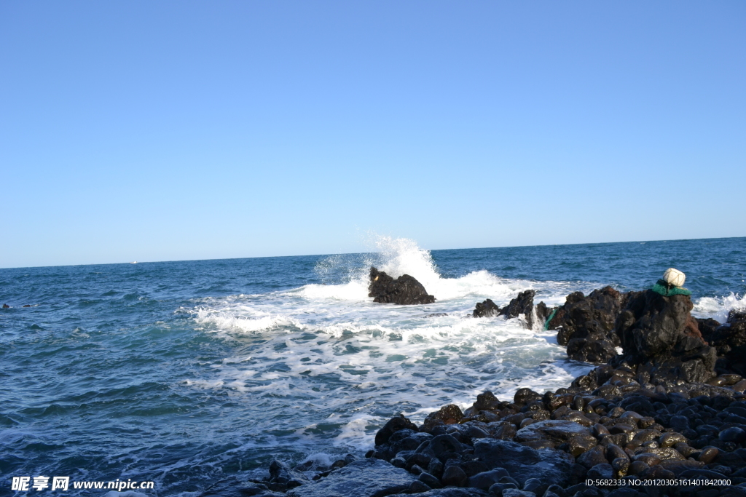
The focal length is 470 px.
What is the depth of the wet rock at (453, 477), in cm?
443.8
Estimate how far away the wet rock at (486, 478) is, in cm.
435.5
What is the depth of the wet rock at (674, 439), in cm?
478.5
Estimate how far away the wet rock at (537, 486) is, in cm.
420.7
